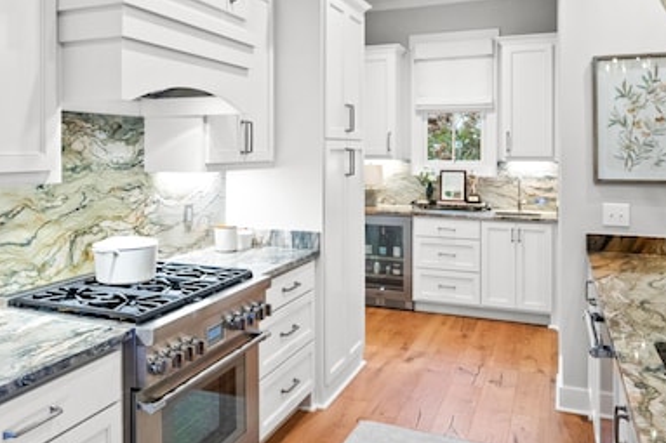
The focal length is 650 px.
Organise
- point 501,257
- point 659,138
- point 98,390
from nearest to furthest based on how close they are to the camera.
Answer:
1. point 98,390
2. point 659,138
3. point 501,257

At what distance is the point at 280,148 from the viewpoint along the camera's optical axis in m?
3.55

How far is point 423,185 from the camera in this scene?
626 centimetres

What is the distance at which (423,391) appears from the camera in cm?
404

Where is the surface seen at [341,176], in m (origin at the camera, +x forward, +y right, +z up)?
(3.80, 0.04, 0.27)

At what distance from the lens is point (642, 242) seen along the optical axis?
3.44 meters

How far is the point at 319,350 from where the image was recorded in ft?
12.1

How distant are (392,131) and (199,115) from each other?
355 centimetres

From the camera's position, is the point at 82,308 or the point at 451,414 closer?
the point at 82,308

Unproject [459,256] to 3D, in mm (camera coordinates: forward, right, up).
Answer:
(5635, 1038, -279)

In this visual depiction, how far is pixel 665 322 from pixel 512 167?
4069 mm

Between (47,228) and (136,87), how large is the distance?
0.75 m

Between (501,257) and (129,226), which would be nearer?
(129,226)

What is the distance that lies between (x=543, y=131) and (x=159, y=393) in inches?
173

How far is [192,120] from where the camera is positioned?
287 cm

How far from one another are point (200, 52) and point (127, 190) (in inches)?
33.3

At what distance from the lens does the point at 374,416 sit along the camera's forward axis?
3.65 m

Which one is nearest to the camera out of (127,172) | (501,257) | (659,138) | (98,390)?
(98,390)

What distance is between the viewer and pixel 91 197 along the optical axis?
258cm

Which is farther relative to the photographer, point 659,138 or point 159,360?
point 659,138

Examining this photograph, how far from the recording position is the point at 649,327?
1.99 m

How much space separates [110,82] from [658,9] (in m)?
2.71

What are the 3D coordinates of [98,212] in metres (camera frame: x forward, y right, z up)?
(2.63, -0.99, 0.03)
